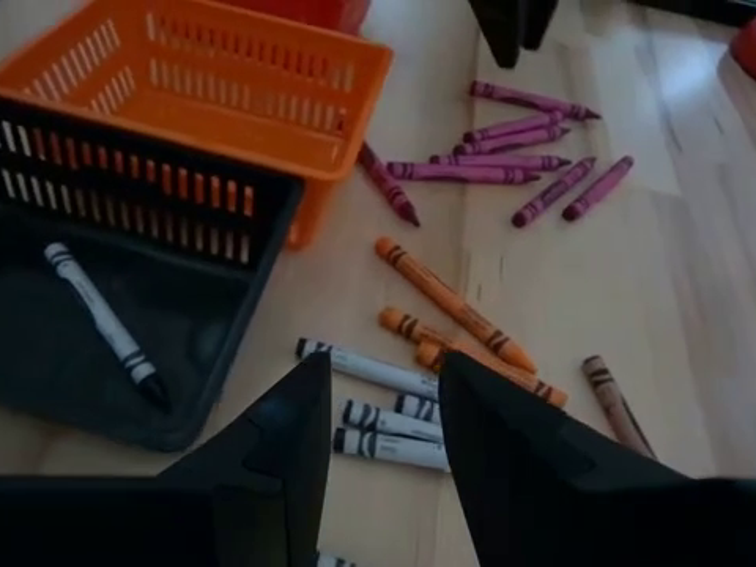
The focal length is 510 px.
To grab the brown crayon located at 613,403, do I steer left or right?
From what I can see, right.
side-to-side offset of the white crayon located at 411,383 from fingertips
Close to 1.8 centimetres right.
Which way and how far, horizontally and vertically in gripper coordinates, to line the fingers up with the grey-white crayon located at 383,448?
Go 0.6 centimetres right and 6.3 centimetres down.
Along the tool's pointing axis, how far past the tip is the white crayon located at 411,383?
Estimated 7.9 centimetres.
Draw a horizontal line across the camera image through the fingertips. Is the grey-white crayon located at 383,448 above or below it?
The grey-white crayon located at 383,448 appears below the fingertips in the camera image.
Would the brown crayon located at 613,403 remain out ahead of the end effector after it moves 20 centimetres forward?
No
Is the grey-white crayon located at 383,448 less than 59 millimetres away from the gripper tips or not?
No
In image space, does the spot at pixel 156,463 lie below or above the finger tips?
The spot at pixel 156,463 appears below the finger tips in the photo.
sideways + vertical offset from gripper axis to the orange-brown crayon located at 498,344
Move 5.8 centimetres right and 4.5 centimetres down.
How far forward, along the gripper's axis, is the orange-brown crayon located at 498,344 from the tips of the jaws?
Estimated 10.2 centimetres.
